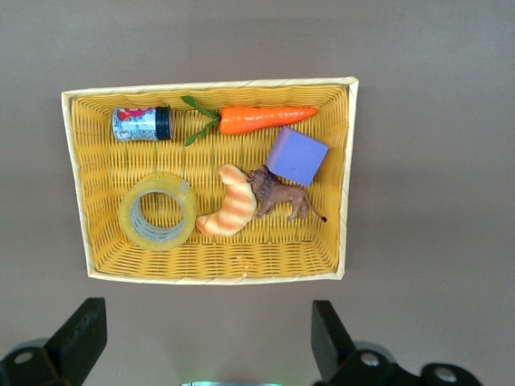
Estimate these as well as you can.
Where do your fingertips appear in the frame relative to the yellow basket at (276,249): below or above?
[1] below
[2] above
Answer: 1
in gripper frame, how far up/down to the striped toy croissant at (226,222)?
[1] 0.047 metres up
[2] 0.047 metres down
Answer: 2
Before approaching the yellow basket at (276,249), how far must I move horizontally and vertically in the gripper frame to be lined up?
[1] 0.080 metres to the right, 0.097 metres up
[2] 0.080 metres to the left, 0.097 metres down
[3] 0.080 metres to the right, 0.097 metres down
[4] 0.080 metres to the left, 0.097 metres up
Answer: 3
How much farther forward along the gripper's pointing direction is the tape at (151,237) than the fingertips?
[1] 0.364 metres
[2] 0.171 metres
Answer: 1
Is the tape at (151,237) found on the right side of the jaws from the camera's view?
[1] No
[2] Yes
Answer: 1
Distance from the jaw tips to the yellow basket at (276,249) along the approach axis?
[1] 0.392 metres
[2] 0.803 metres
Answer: 1
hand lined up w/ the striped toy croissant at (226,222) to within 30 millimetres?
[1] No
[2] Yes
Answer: 1
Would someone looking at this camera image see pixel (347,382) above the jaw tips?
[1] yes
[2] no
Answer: 2
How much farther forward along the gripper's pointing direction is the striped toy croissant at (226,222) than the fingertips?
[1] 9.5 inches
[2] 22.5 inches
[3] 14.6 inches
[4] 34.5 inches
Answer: 3
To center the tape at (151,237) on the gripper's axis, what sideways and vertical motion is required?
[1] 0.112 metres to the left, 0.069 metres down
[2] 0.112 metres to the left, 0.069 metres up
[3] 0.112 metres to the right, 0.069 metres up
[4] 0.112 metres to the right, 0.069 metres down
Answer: 1
